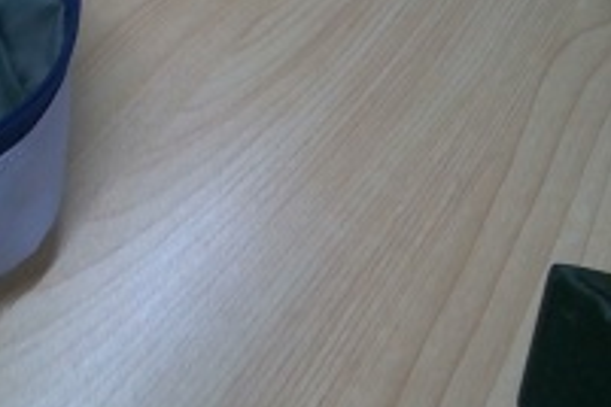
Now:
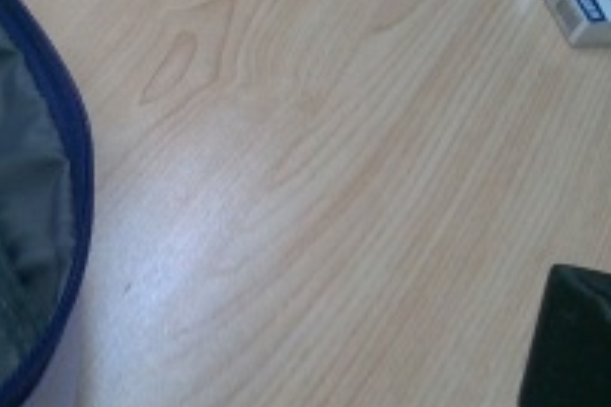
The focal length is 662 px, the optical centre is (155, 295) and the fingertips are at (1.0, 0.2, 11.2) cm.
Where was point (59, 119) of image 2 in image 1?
out of view
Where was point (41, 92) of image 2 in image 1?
out of view
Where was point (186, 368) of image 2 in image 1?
[155, 175]
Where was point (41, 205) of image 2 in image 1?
[42, 40]
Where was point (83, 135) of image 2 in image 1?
out of view
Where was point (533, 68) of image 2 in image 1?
out of view
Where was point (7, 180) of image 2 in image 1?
[19, 29]
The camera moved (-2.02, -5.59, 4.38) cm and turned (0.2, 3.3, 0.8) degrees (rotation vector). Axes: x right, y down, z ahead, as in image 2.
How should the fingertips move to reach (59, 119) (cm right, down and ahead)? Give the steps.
Same point in image 1: out of view, so can't triangulate
Depth ≈ 15.6 cm
Right of the camera = (x − centre x) × depth / focal length = (59 − 155) × 15.6 / 662 = -2.3 cm
Down from the camera = (y − centre y) × depth / focal length = (119 − 295) × 15.6 / 662 = -4.1 cm
From the fingertips = (right, down, depth) − fingertips = (-2.3, -4.1, 15.6) − (1.0, 0.2, 11.2) = (-3.3, -4.3, 4.4) cm
Between the fingers? no
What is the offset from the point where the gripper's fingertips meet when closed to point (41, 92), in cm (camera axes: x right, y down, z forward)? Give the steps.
Same point in image 1: out of view, so can't triangulate
Depth ≈ 15.9 cm
Right of the camera = (x − centre x) × depth / focal length = (41 − 155) × 15.9 / 662 = -2.7 cm
Down from the camera = (y − centre y) × depth / focal length = (92 − 295) × 15.9 / 662 = -4.9 cm
From the fingertips = (right, down, depth) − fingertips = (-2.7, -4.9, 15.9) − (1.0, 0.2, 11.2) = (-3.7, -5.1, 4.7) cm
Between the fingers? no
